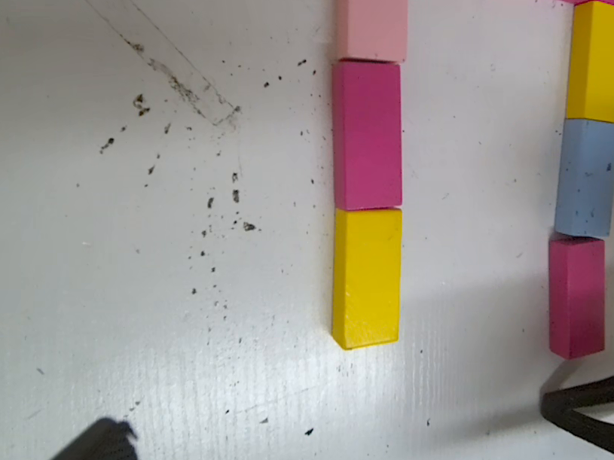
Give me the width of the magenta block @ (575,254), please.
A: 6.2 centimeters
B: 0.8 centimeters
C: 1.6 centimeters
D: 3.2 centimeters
D

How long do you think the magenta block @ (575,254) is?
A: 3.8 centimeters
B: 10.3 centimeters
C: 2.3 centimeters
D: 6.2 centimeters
D

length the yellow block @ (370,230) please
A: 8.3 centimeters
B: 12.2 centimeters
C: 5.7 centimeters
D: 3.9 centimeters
C

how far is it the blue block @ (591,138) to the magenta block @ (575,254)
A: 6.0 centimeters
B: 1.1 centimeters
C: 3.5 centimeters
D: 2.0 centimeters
A

